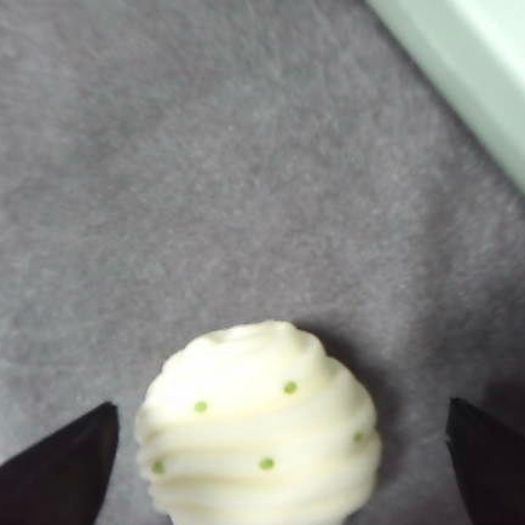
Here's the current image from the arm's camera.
**Question:** If the end effector should aim straight at the ridged bun, what in-plane move is needed?
**Answer:** Left by 0.6 cm, down by 0.1 cm

